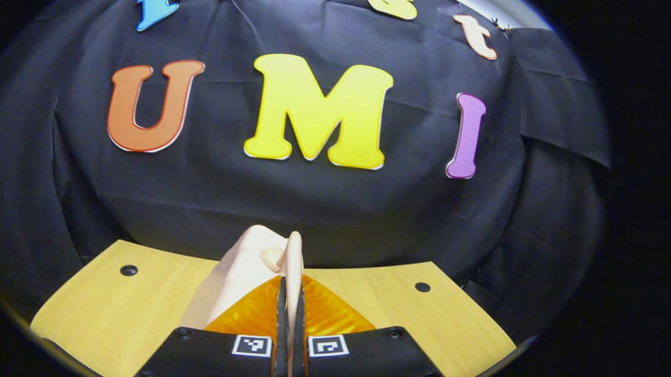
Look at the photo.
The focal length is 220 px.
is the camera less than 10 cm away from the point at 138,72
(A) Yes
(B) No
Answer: B
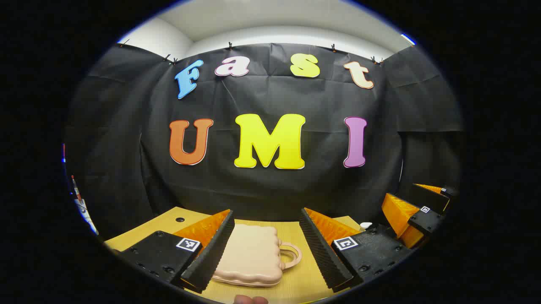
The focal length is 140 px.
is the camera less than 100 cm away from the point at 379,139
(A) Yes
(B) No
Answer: A
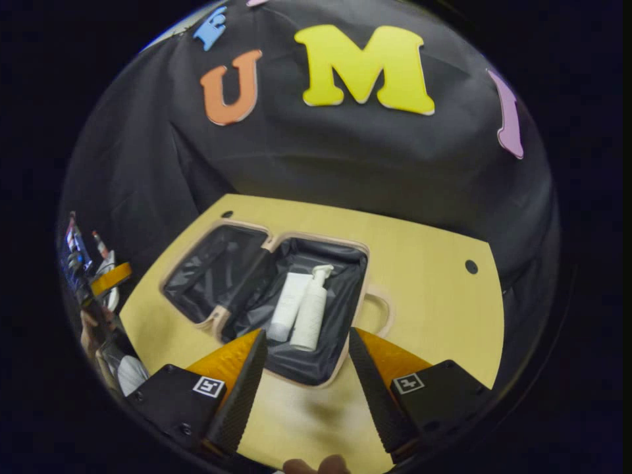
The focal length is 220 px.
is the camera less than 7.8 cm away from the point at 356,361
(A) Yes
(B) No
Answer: B
